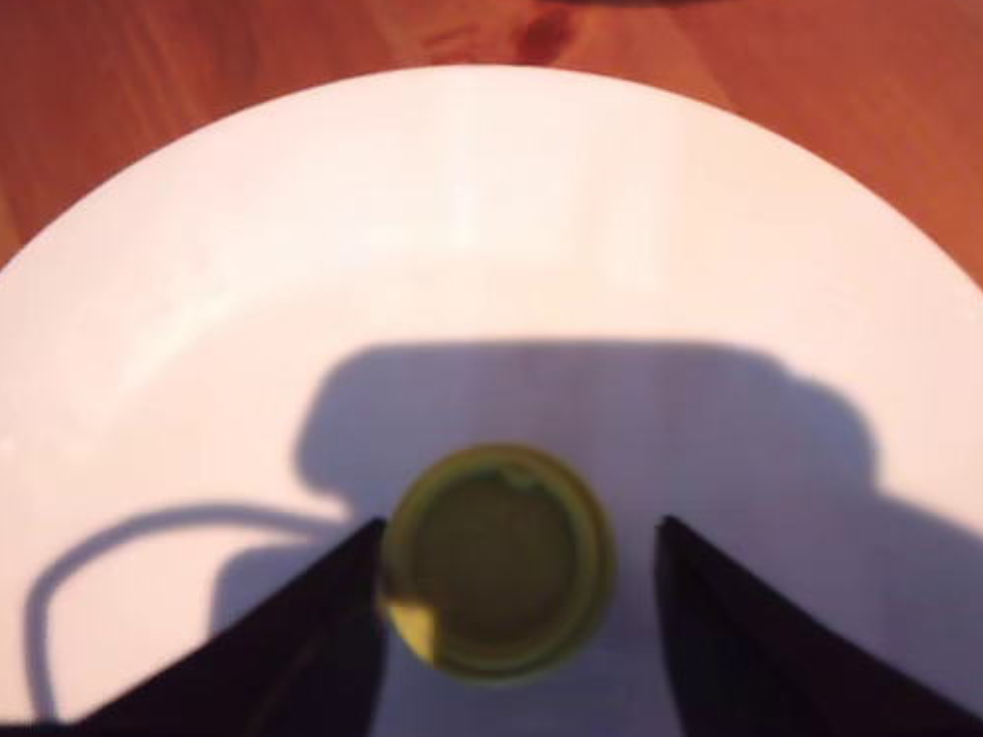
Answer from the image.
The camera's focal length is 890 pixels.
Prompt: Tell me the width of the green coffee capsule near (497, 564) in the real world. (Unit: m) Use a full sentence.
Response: The green coffee capsule near (497, 564) has a width of 0.03 meters.

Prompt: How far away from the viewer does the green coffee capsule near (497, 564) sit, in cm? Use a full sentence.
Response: In this image, the depth of the green coffee capsule near (497, 564) is roughly 12 centimeters.

